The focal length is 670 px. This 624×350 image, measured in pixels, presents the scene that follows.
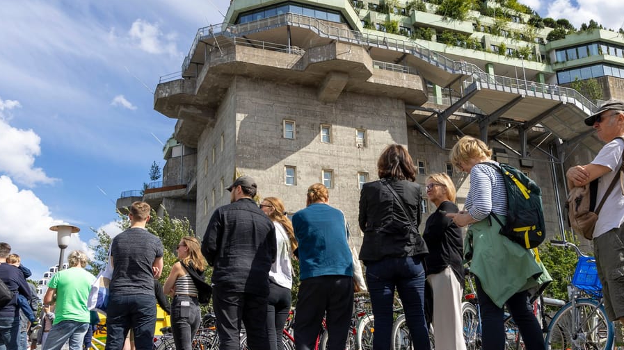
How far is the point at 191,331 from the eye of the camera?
764 cm

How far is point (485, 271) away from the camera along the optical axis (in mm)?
4713

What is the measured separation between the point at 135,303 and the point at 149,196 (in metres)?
41.2

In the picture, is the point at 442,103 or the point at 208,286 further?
the point at 442,103

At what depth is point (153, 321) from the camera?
22.6ft

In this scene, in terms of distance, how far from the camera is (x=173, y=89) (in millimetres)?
39577

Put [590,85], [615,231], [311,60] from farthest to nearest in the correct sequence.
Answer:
[590,85], [311,60], [615,231]

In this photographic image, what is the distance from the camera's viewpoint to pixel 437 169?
43.7m

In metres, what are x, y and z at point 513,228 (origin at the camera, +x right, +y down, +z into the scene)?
(1.47, 0.39, 4.74)

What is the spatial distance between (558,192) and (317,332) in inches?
1748

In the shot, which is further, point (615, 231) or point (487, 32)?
point (487, 32)

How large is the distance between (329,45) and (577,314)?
31.2 metres

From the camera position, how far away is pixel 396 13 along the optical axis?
177ft

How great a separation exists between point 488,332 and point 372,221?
128cm

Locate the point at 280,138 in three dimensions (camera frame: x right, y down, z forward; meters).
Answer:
(-1.74, -2.01, 36.96)

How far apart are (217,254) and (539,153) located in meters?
44.9

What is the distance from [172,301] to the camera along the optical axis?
296 inches

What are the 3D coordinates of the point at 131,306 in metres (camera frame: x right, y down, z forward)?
(-1.79, 1.31, 6.74)

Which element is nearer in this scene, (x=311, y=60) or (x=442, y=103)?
(x=311, y=60)

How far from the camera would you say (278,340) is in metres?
6.69

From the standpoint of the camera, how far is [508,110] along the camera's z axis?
41.5m

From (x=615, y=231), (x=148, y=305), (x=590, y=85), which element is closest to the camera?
(x=615, y=231)

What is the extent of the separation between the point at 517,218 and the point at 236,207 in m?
2.58
